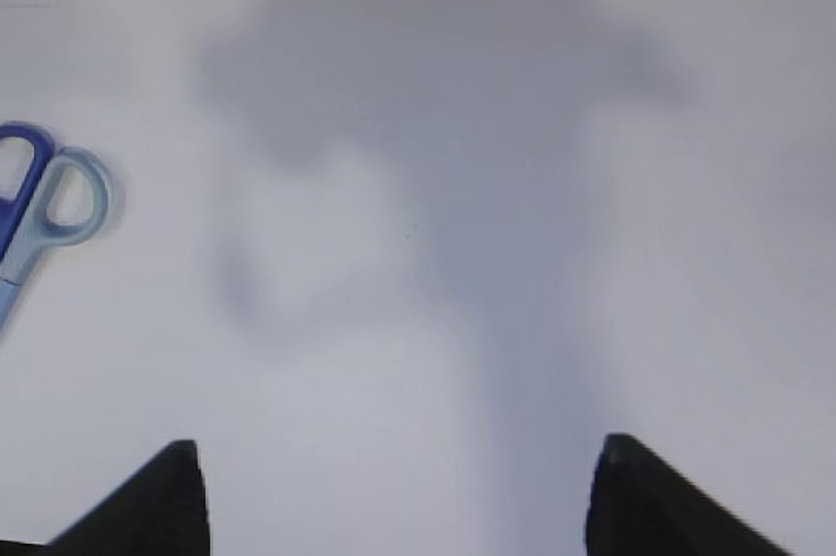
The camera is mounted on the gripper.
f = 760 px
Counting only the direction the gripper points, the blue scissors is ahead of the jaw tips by 0.173 m.
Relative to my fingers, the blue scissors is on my left.
